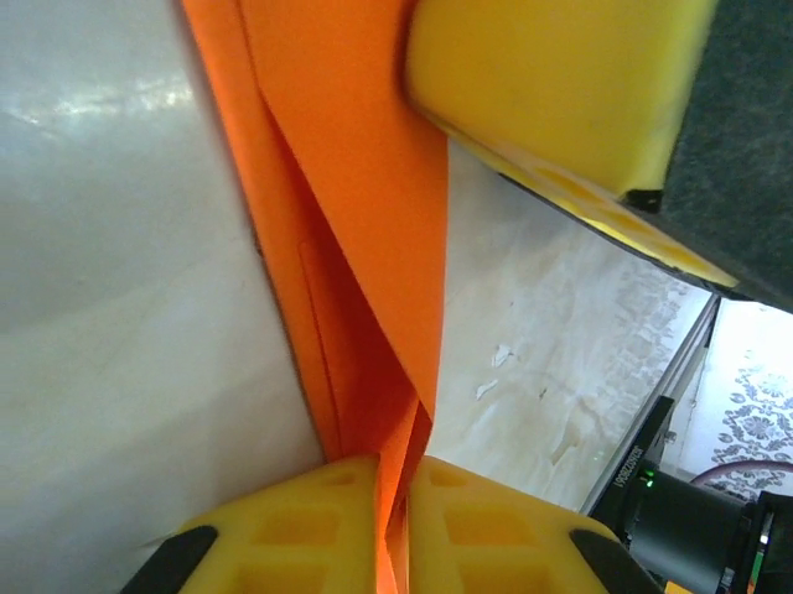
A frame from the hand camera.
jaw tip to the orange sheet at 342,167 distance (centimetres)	5.9
